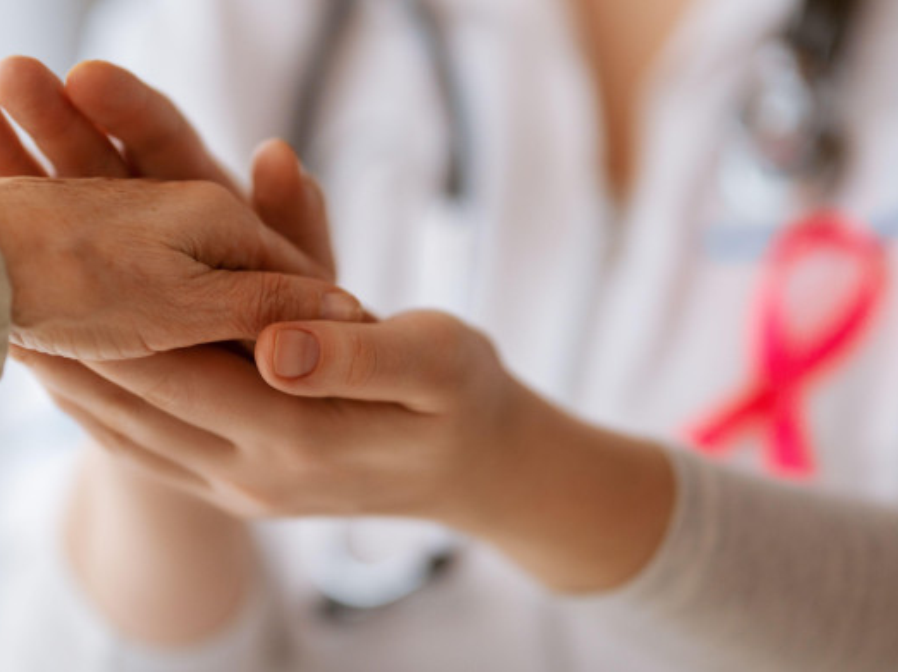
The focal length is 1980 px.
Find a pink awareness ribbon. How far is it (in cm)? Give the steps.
Position in the image: (792, 349)
Edges: (716, 452), (850, 222)
Size in pixels = √((850 - 716)² + (452 - 222)²) = 266 px
Actual size ≈ 11.2 cm
Distance from the camera = focal length × actual size / size in pixels = 1980 × 11.2 / 266 = 83.4 cm
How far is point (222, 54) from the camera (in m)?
0.936
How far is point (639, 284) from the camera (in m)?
0.869
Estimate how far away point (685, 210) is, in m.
0.874
